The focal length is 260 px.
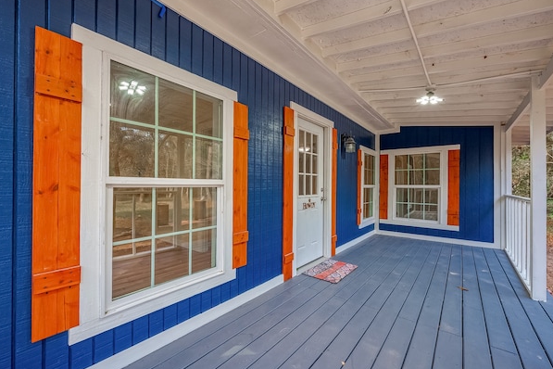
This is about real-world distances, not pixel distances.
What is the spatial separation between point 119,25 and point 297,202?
248 cm

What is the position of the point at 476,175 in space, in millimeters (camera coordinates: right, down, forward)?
(3740, -165, 4959)

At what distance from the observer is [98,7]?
1456 millimetres

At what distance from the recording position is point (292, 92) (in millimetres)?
3117

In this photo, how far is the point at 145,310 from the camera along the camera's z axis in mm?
1675

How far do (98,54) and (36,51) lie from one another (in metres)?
0.28

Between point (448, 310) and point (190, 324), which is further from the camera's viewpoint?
point (448, 310)

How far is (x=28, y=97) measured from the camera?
123 centimetres

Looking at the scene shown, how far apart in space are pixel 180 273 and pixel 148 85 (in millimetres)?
1377

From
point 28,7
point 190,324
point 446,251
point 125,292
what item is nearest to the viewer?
point 28,7

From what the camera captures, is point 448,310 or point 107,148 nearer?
point 107,148

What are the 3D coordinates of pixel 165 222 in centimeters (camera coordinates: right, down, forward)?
(-81, 28, 184)

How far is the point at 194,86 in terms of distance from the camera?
6.49ft

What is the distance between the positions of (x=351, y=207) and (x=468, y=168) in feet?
7.87

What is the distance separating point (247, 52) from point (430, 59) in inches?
77.5

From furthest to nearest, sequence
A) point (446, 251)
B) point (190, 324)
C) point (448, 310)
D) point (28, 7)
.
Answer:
point (446, 251)
point (448, 310)
point (190, 324)
point (28, 7)

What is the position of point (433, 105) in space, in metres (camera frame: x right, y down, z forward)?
(2.53, -1.28, 4.26)

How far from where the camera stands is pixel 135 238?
1.68 meters

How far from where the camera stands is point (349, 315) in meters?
2.27

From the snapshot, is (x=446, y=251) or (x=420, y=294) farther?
(x=446, y=251)

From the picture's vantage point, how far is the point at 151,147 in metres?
1.72

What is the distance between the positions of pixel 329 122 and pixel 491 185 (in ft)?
11.2

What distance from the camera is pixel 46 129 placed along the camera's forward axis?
1.26 m
